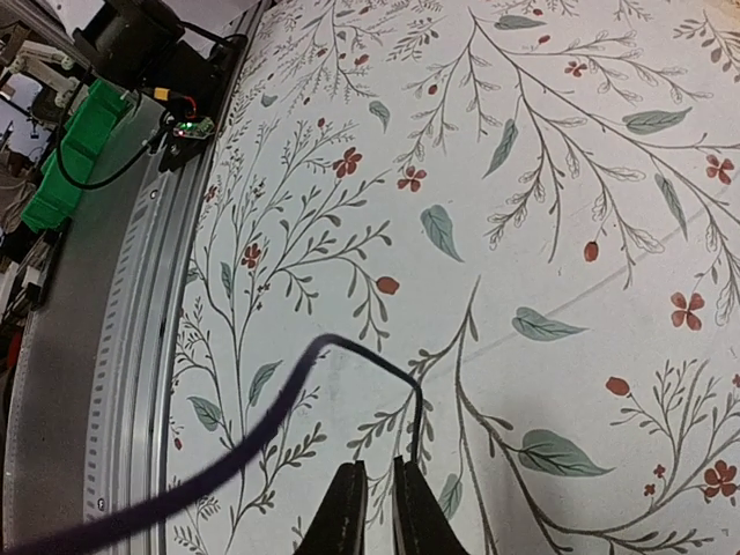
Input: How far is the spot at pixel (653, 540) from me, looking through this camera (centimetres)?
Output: 8.1cm.
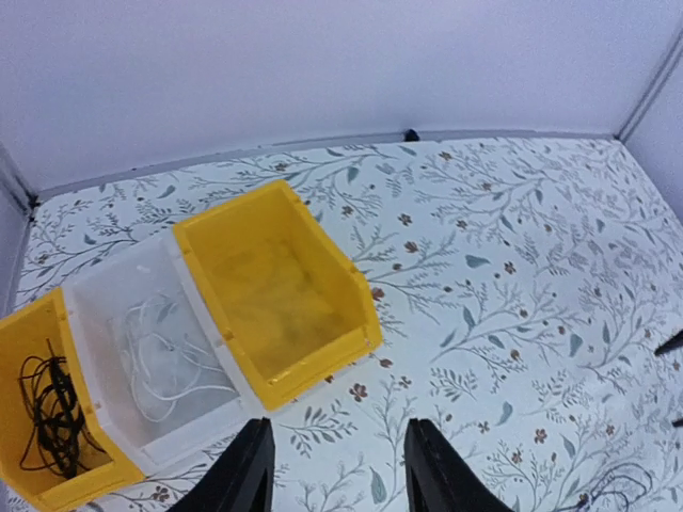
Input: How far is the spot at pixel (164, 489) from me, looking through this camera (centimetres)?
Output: 25.1cm.
